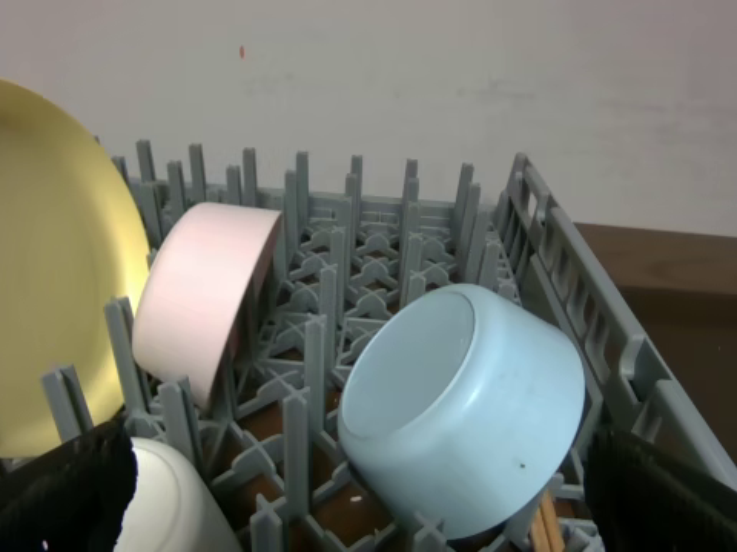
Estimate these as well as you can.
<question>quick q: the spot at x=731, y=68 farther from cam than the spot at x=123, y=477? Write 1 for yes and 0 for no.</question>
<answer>1</answer>
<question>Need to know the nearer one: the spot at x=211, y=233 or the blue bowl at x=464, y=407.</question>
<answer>It's the blue bowl at x=464, y=407.</answer>
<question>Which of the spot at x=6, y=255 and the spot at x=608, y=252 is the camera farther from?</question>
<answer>It would be the spot at x=608, y=252.</answer>
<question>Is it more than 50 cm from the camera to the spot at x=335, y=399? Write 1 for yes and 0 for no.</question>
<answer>0</answer>
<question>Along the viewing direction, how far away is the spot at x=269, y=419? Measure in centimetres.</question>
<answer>Estimated at 30.6 cm.</answer>
